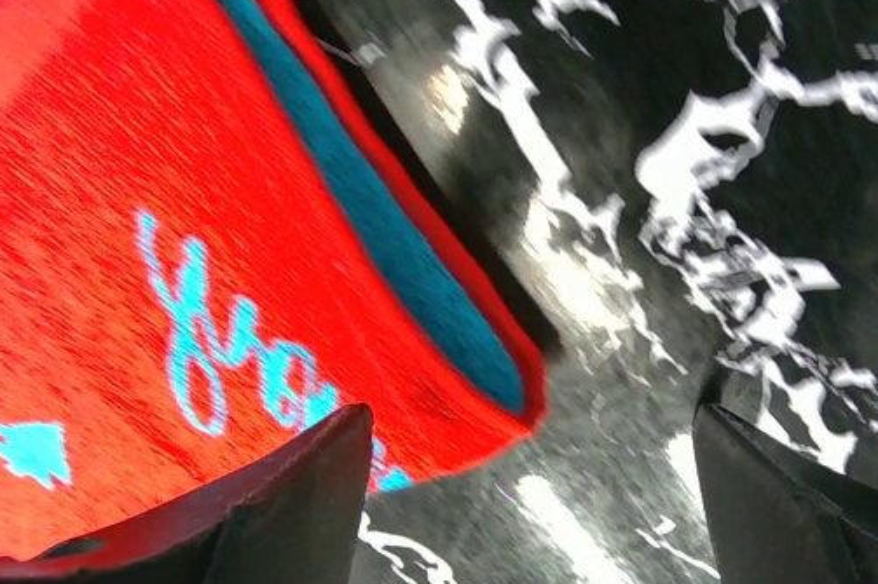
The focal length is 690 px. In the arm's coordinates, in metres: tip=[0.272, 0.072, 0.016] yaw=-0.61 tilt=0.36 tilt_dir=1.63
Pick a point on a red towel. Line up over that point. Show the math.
Red towel: pixel (135, 138)
Going straight down, the gripper lands at: (538, 402)
Gap right in the image ≈ -0.080 m
Gap up in the image ≈ 0.057 m
Image right, in the arm's axes = (cos(yaw), sin(yaw)) = (cos(-0.61), sin(-0.61)) = (0.820, -0.573)
Image up, in the arm's axes = (-sin(yaw), cos(yaw)) = (0.573, 0.820)
Move = gap right × image right + gap up × image up = -0.080 × (0.820, -0.573) + 0.057 × (0.573, 0.820) = (-0.033, 0.093) m
Target = tip + move = (0.272, 0.072) + (-0.033, 0.093) = (0.239, 0.165) m
Length of the move = √((-0.033)² + 0.093²) = 0.099 m
Already lined up (within 0.02 m)? 0.099 ≥ 0.02, so no
